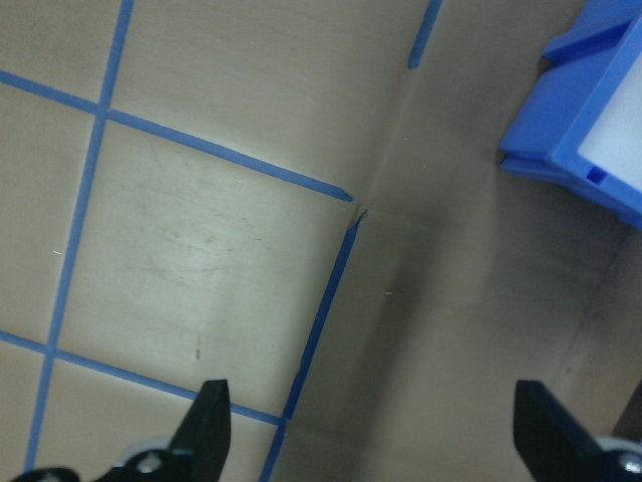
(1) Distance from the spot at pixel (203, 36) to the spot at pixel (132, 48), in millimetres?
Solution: 61 millimetres
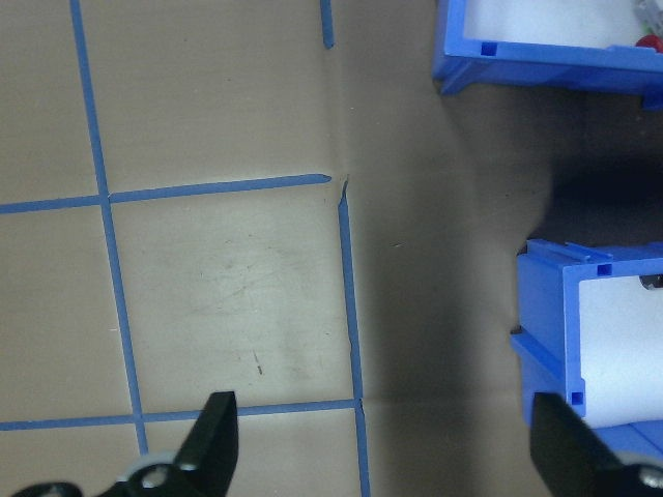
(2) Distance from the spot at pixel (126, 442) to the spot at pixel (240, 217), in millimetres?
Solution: 279 millimetres
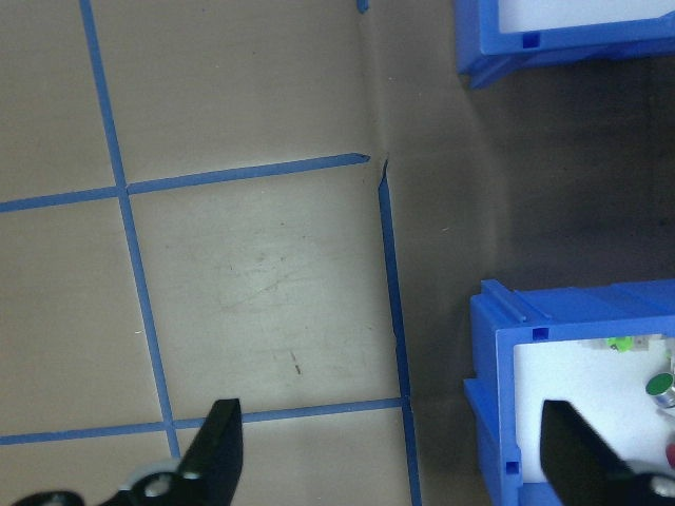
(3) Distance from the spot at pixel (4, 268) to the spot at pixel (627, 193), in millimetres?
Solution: 585 millimetres
